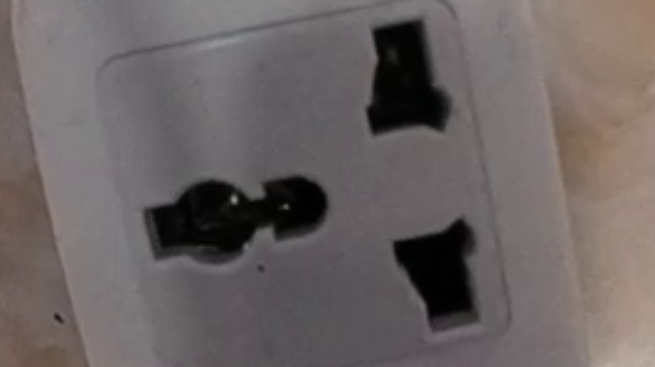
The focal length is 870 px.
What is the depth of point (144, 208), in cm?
7.2
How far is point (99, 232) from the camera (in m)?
0.07
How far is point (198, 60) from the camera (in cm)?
7.2
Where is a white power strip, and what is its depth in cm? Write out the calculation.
Location: (286, 97)
Endpoints: (76, 315), (562, 207)
Size in pixels = √((562 − 76)² + (315 − 207)²) = 498 px
True size ≈ 4.4 cm
Distance from the camera = focal length × true size ÷ size in pixels = 870 × 4.4 ÷ 498 = 7.7 cm
